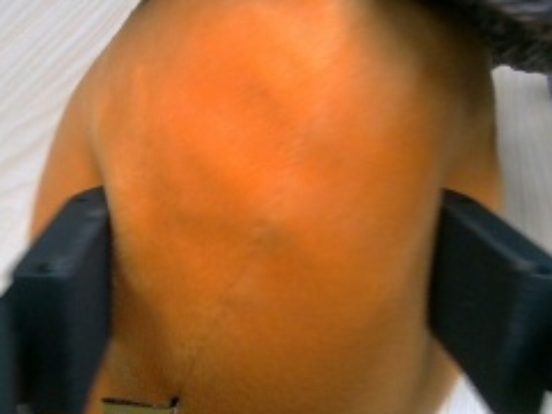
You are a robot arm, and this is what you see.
Checking pixel (44,81) against pixel (505,293), the one with less depth is pixel (505,293).
Straight-line distance, pixel (390,248) to pixel (271,145): 2.5 cm.
From the lens, pixel (271,145) is about 7.3 cm away.
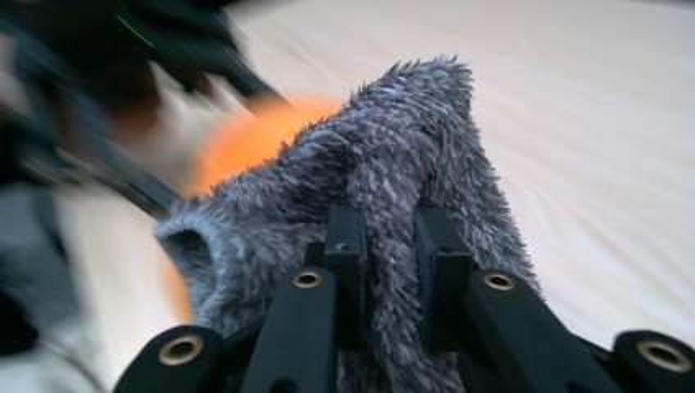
Checking the grey fuzzy cloth located at (394,189) against pixel (222,110), the one with less depth is the grey fuzzy cloth located at (394,189).
Straight-line distance, the grey fuzzy cloth located at (394,189) to pixel (446,243): 2.0 cm.
From the lens, pixel (446,243) is about 7.5 cm away.
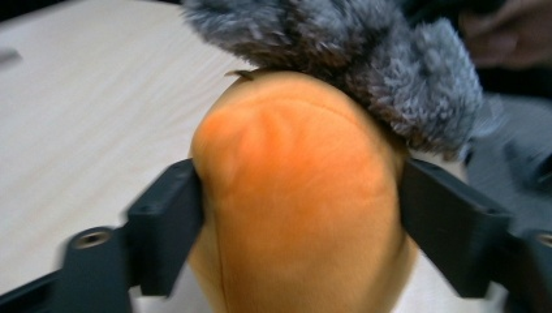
Straight-line distance, pixel (129,84) to the orange plush form located at (300,209): 29.8 cm.
From the lens, the orange plush form located at (300,209) is about 8.2 cm away.
